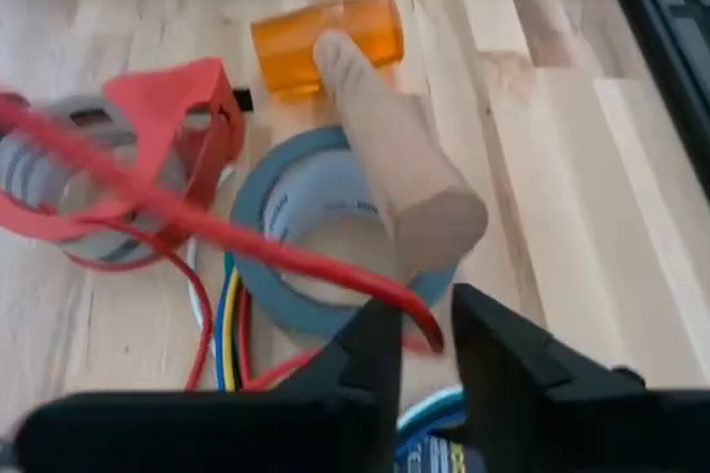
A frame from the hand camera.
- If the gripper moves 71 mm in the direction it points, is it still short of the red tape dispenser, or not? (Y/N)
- Y
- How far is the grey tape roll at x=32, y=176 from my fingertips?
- The fingertips are 230 mm from the grey tape roll at x=32, y=176.
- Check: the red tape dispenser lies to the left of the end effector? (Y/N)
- Y
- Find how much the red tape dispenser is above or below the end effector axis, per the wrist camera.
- Nudge it 34 mm up.
